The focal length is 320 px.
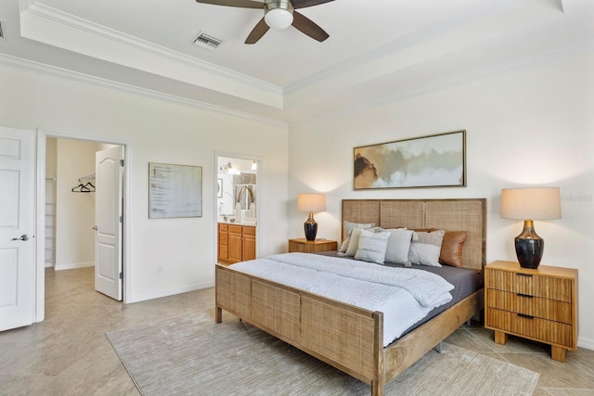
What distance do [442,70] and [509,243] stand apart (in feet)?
6.31

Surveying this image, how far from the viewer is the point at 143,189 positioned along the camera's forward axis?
407 centimetres

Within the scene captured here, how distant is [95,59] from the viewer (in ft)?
10.2

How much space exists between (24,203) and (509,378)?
4538 mm

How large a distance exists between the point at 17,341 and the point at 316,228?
3585 millimetres

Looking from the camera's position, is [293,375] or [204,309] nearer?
[293,375]

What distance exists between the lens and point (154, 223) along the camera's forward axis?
4.16m

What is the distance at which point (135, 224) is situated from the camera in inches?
158

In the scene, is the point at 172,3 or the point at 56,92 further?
the point at 56,92

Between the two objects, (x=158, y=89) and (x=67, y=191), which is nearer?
(x=158, y=89)

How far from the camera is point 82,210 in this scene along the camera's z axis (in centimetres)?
622

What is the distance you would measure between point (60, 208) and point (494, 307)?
7.06 meters

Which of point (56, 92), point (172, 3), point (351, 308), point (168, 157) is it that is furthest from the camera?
point (168, 157)

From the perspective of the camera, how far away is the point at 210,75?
391cm

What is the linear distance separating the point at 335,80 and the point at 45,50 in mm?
3011

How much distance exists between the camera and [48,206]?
6.11m

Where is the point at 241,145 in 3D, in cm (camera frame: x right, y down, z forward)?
(-88, -85, 504)

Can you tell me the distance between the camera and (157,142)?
13.7 feet

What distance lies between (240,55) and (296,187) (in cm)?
251

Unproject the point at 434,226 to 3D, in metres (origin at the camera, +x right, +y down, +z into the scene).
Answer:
(1.61, 0.34, 3.69)

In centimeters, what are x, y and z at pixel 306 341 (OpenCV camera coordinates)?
(7, 105, 230)

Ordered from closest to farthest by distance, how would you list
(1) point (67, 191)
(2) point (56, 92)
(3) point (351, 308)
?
(3) point (351, 308), (2) point (56, 92), (1) point (67, 191)

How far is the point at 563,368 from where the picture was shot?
7.98ft
